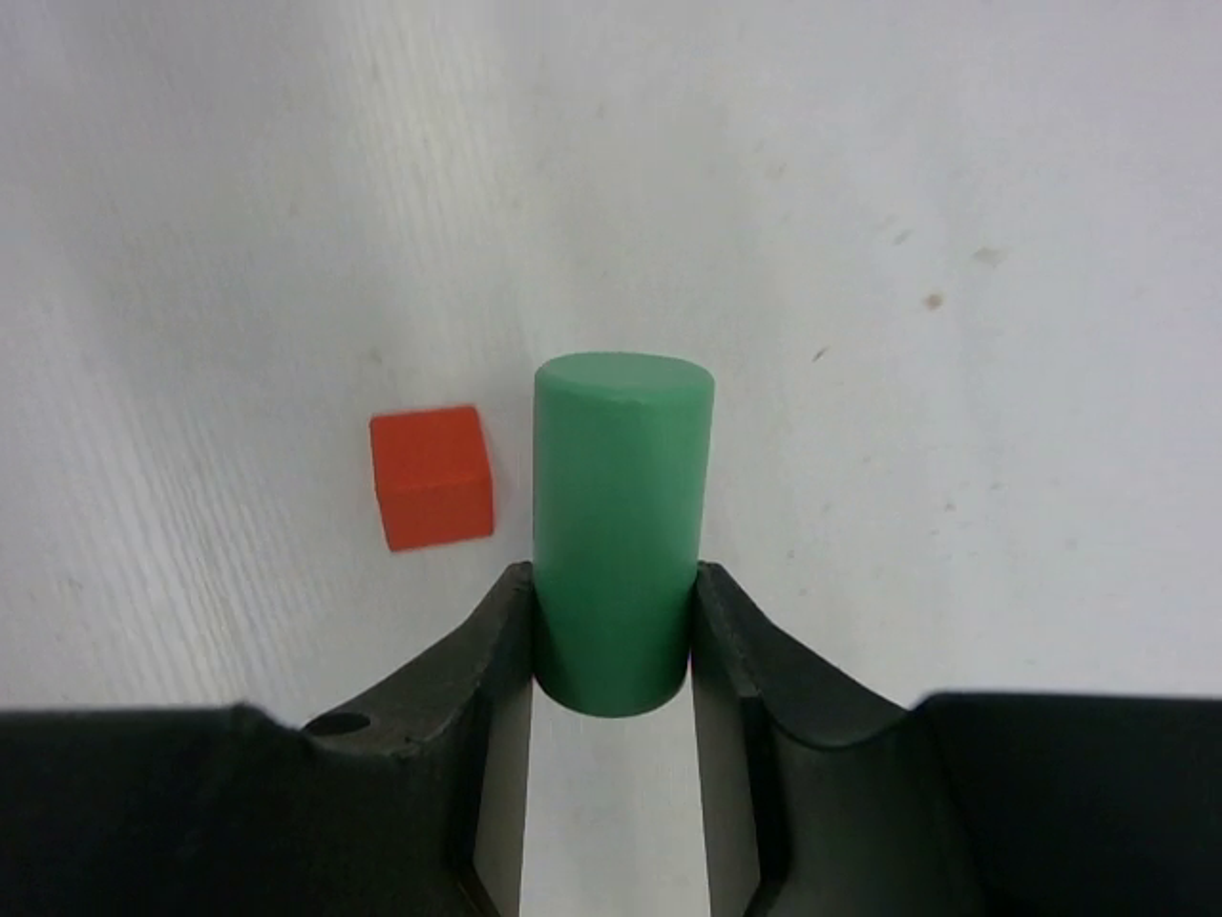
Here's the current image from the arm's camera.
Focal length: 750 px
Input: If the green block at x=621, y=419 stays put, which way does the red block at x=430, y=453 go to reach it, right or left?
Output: right
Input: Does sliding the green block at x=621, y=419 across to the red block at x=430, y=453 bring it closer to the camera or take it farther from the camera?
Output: farther
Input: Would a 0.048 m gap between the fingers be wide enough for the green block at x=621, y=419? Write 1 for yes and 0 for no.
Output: 1
